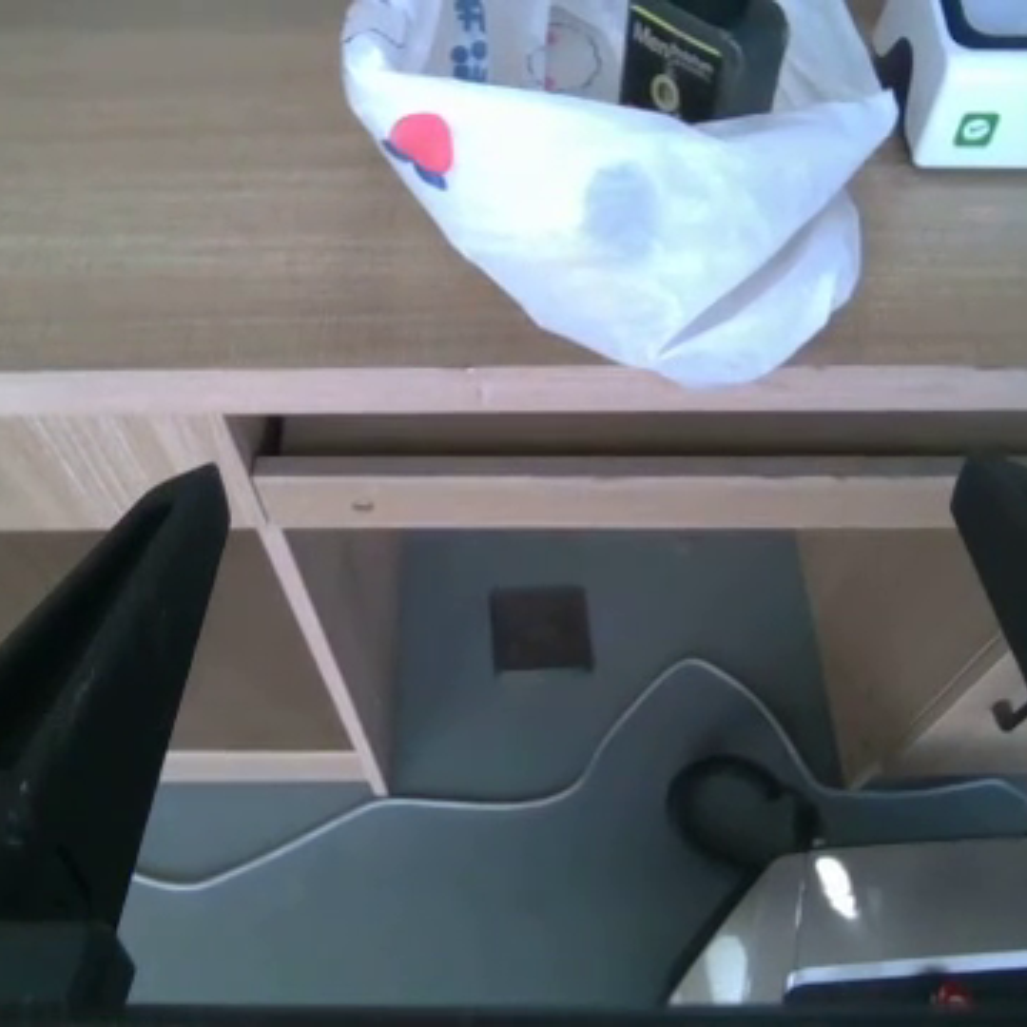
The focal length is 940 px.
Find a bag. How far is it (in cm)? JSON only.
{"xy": [660, 229], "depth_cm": 34.7}
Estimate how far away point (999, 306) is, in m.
0.423
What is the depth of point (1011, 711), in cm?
77.4
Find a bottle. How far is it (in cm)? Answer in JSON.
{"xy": [706, 44], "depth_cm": 37.0}
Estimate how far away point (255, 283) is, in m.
0.429
